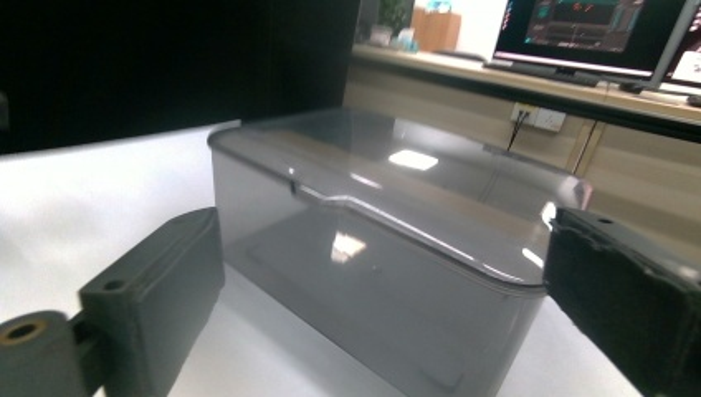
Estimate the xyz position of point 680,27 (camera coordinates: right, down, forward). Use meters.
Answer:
(1.157, -0.599, 1.249)

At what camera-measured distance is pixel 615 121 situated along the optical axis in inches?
35.40

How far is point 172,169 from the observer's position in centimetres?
43.2

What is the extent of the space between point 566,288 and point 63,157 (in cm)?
52.2

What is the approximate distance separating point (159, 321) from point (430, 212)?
0.146 metres

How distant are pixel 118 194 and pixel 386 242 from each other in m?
0.312

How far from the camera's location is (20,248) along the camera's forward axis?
275 millimetres

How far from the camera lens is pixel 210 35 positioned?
4.172 ft

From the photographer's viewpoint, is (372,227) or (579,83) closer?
(372,227)

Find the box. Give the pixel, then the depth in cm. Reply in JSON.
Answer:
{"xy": [381, 273], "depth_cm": 19.6}

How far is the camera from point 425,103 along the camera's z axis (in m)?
1.537

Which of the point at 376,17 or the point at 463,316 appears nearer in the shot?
the point at 463,316

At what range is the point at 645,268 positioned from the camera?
0.065 m

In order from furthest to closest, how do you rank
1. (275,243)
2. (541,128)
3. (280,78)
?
1. (280,78)
2. (541,128)
3. (275,243)

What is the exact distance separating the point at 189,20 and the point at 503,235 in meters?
1.317

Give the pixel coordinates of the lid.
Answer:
(397,181)

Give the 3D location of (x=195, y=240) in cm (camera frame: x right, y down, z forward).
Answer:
(-3.4, 0.9, 7.9)

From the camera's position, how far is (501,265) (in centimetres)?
15.5

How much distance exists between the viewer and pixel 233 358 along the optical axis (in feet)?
0.698
